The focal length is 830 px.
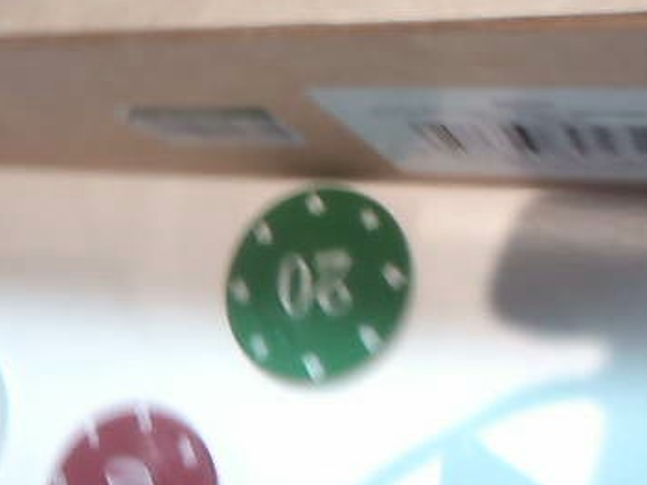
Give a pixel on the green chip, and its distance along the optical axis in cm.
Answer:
(317, 283), 16.2 cm

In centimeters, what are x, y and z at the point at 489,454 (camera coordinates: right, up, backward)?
(2.9, -3.6, -14.4)

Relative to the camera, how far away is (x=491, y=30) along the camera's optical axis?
0.281 feet

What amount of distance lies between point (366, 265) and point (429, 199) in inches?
0.68

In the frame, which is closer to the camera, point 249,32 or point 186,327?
point 249,32

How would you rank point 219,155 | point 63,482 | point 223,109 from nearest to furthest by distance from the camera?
point 223,109
point 219,155
point 63,482

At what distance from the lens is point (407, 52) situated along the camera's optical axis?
0.312 ft

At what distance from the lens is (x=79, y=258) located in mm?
189

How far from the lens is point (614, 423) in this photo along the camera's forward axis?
0.136 meters

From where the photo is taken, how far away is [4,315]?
0.642 feet

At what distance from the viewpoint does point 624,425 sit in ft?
0.442

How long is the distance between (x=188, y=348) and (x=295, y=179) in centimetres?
4.0

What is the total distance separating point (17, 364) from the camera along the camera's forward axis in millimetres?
192

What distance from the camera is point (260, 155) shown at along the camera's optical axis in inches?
6.01

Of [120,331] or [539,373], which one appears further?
[120,331]

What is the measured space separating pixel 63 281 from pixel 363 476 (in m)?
0.081

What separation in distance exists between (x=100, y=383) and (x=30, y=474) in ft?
0.079

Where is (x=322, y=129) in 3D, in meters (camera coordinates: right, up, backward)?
(0.000, 0.018, -0.131)
